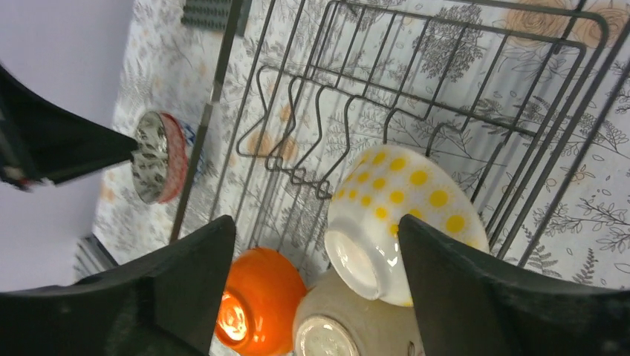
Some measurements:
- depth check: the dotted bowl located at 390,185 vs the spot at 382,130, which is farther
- The spot at 382,130.
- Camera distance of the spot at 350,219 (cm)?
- The spot at 350,219 sits about 19.7 cm away.
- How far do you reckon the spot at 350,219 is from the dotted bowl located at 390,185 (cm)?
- The distance is about 3.2 cm.
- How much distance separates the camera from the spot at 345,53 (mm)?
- I'd say 323 mm.
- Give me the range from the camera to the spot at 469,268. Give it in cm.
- Looks like 8.3 cm.
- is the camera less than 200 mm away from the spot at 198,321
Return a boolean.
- true
